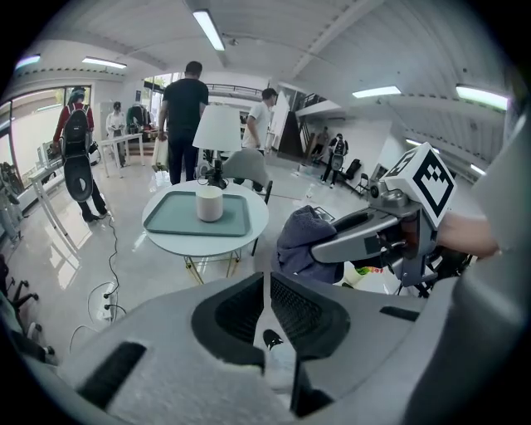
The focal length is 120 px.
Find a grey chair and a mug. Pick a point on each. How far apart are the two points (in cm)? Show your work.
Grey chair: pixel (246, 165), depth ≈ 102.1 cm
Mug: pixel (209, 204), depth ≈ 34.5 cm
Gap across the image ≈ 37.1 cm
Depth gap = 102.1 - 34.5 = 67.6 cm
Distance = sqrt(gap across the image^2 + depth gap^2) = sqrt(37.1^2 + 67.6^2) = 77.1 cm
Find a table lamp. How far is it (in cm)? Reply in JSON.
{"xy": [218, 134], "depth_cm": 40.4}
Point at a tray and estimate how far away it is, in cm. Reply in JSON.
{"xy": [176, 218], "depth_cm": 35.7}
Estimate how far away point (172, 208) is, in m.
0.389
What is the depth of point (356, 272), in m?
0.540
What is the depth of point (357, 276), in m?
0.531
